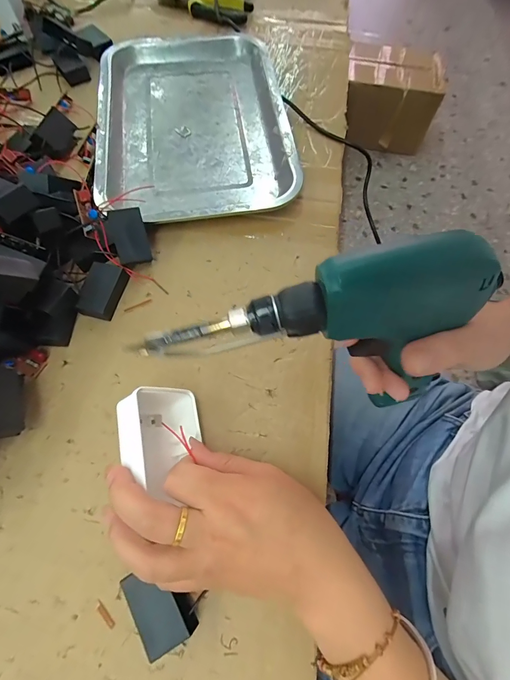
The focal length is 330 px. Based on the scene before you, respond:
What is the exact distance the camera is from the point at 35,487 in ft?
0.799

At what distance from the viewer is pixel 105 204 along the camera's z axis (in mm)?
325

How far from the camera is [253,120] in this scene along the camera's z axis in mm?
399

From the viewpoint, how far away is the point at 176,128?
38.8 cm

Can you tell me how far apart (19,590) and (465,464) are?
34.2 cm

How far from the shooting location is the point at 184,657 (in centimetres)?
20.7

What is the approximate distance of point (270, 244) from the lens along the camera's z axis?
1.079 ft

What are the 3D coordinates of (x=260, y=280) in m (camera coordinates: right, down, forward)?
(0.005, -0.057, 0.315)

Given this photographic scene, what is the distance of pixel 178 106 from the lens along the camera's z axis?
0.406 metres

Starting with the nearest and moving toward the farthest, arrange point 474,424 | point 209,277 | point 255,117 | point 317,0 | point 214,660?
1. point 214,660
2. point 209,277
3. point 474,424
4. point 255,117
5. point 317,0

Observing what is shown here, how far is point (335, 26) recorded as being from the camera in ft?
1.596

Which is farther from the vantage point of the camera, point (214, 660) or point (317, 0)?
point (317, 0)

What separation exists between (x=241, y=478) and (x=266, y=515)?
25mm

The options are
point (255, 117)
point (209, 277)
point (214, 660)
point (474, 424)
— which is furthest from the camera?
point (255, 117)

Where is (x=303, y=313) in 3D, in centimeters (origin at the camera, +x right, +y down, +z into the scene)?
(2.3, -1.2, 15.5)

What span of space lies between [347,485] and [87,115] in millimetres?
562

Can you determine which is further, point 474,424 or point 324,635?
point 474,424

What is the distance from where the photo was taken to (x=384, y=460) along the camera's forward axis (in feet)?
1.296

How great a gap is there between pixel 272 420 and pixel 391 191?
5.040 ft

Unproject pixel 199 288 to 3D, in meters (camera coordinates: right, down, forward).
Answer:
(-0.052, -0.049, 0.310)

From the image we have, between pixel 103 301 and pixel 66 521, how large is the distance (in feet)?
0.570

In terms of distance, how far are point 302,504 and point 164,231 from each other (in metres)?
0.276

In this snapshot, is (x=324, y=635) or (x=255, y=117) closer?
(x=324, y=635)
